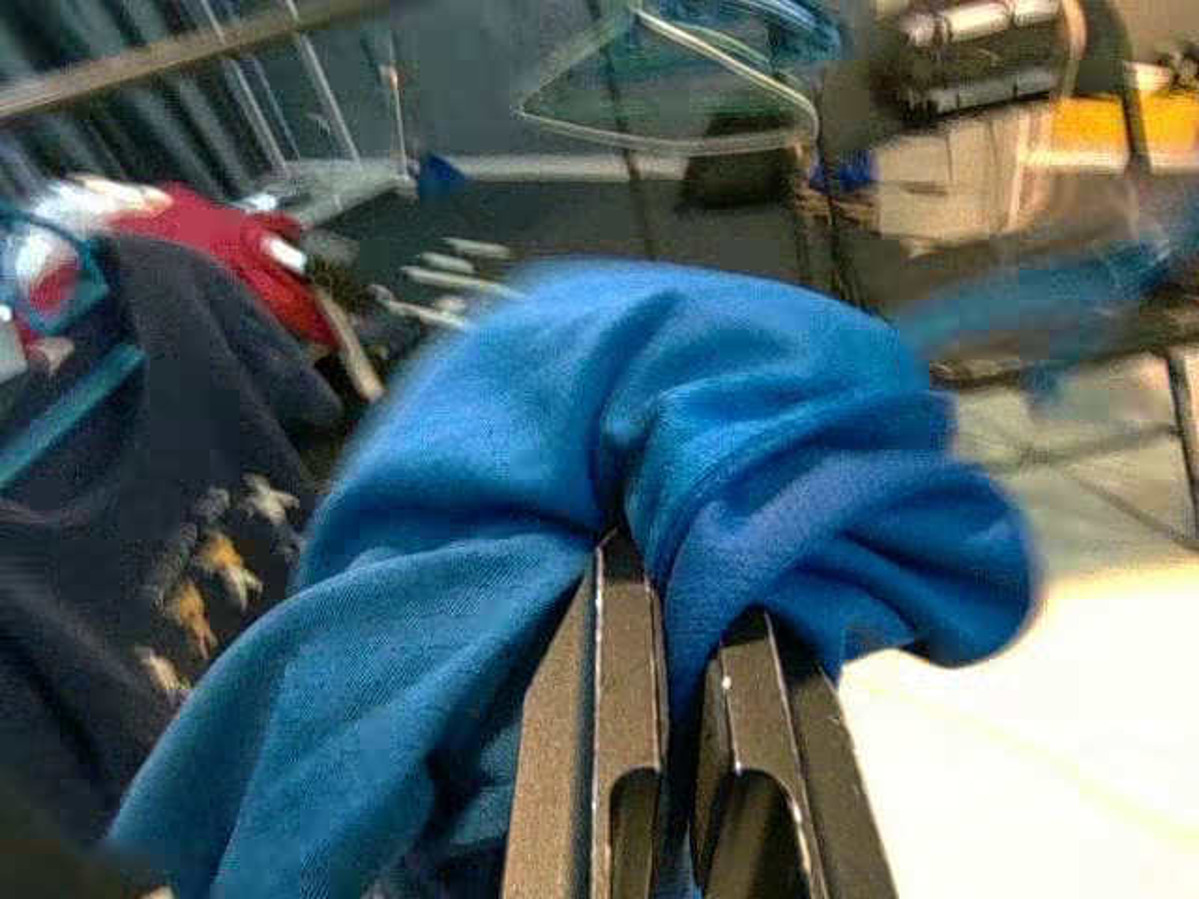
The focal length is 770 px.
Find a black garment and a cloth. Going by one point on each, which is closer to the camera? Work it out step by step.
Black garment: at (152, 532), depth ~ 52.6 cm
Cloth: at (755, 422), depth ~ 8.9 cm
Compare the depths: 8.9 < 52.6
Closer to the camera: cloth
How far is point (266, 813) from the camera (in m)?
0.094
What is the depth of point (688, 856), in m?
0.077
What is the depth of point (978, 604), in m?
0.090
